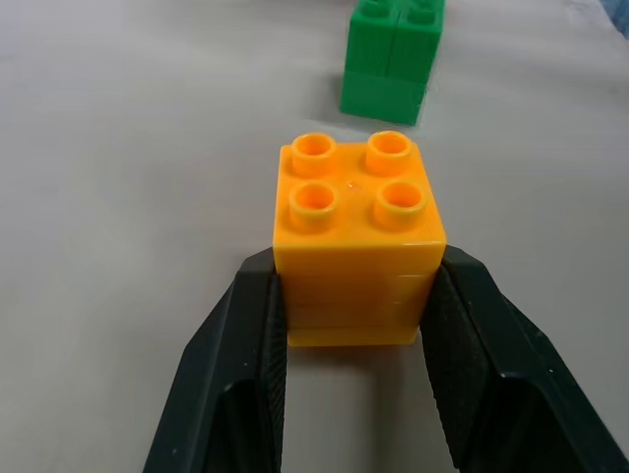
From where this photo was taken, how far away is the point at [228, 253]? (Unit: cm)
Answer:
About 10.4 centimetres.
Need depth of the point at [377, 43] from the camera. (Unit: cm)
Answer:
About 13.3 centimetres.
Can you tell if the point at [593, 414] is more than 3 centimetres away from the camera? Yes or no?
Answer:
Yes.
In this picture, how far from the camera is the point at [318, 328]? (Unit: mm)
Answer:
About 93 millimetres.
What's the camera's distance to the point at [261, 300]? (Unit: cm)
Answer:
About 7.1 centimetres.
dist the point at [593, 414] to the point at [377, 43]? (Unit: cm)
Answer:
About 12.1 centimetres.
